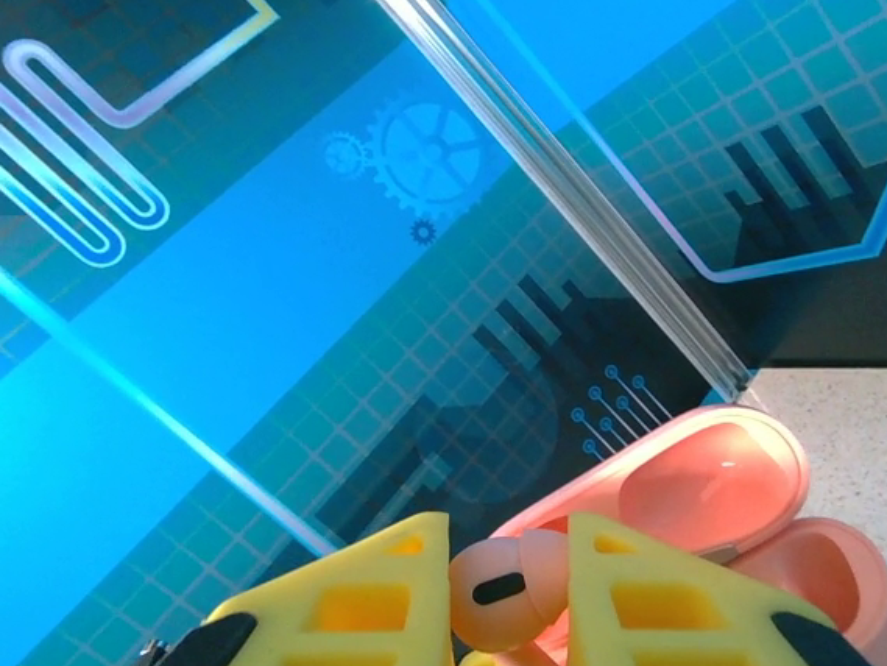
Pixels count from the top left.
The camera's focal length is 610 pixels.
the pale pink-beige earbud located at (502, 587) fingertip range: 0.009 meters
